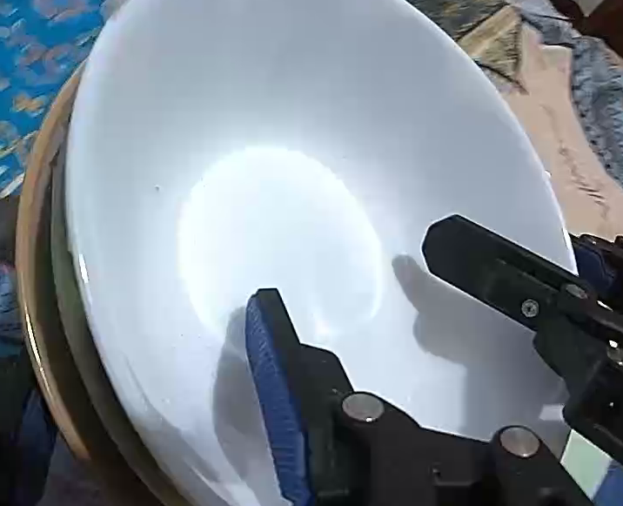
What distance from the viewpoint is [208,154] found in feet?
0.444

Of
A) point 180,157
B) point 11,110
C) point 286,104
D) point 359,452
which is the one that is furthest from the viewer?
point 11,110

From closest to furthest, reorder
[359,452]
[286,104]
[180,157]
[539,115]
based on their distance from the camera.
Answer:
[359,452] < [180,157] < [286,104] < [539,115]

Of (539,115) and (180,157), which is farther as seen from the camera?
(539,115)

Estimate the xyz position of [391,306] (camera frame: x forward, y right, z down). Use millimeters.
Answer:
(166, 26, 17)

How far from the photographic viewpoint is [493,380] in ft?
0.511

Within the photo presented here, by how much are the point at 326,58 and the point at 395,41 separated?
22 mm

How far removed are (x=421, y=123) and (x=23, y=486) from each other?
5.68 inches

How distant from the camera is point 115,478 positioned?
0.275 feet

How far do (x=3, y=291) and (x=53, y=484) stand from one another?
76mm

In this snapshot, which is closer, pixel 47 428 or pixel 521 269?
pixel 47 428

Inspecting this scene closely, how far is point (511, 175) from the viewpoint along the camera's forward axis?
0.162 meters

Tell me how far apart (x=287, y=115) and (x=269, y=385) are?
82mm

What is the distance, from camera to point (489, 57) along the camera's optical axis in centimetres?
41.7

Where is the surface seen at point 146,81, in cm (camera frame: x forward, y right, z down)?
(10.6, -3.4, -3.6)

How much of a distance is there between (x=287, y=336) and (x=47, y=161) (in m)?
0.059

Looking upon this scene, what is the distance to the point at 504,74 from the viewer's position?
16.59 inches

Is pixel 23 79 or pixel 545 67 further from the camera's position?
pixel 545 67

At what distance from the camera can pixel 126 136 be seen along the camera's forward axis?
104 millimetres

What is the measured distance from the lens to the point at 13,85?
0.208 meters

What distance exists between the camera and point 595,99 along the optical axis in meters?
0.493

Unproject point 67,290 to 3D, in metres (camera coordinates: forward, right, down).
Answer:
(0.083, -0.040, 0.007)

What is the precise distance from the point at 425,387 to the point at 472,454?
0.259 ft
